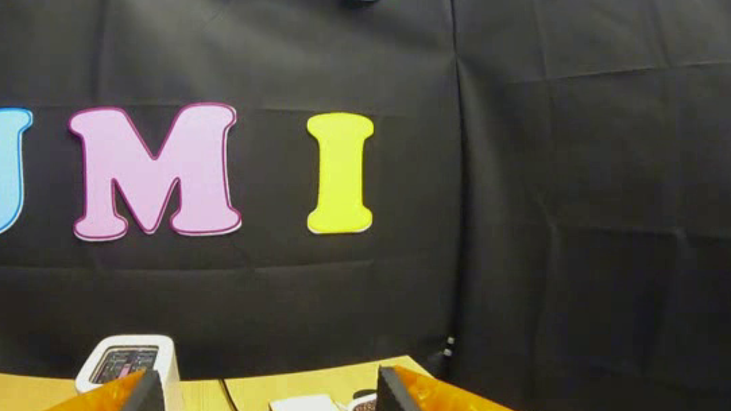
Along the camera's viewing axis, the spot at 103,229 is 0.74 m out.
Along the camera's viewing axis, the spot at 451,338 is 1.15 m out.
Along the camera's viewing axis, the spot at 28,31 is 0.62 m out.
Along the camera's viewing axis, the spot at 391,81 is 1.00 m out.
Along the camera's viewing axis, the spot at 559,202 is 0.89 m out.
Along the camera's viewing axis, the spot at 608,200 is 0.80 m out.
